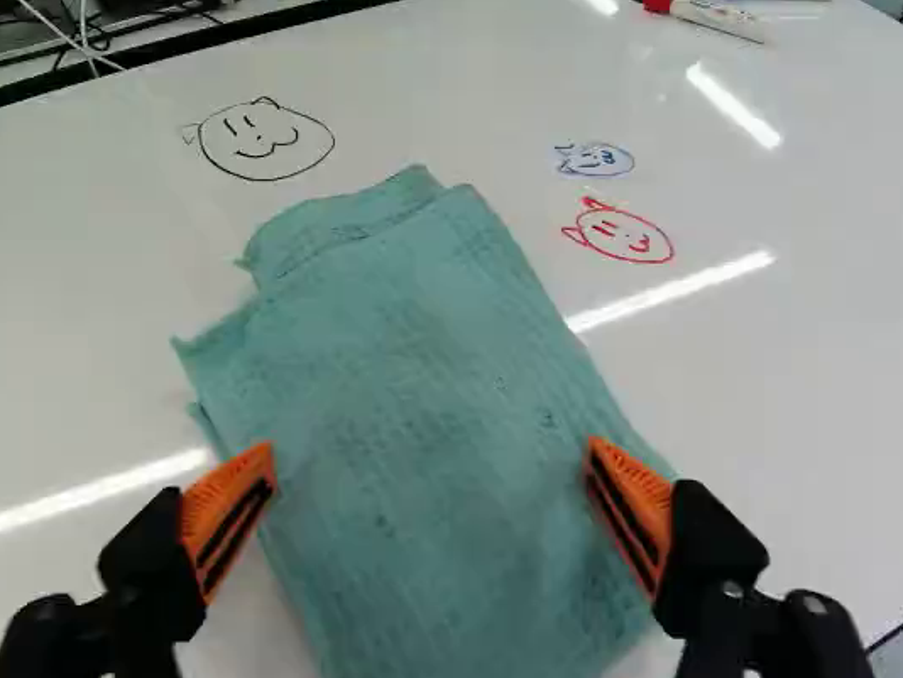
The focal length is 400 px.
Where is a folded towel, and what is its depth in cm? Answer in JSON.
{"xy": [413, 401], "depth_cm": 18.8}
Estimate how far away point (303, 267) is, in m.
0.224
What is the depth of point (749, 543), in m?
0.109
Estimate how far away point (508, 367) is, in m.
0.200
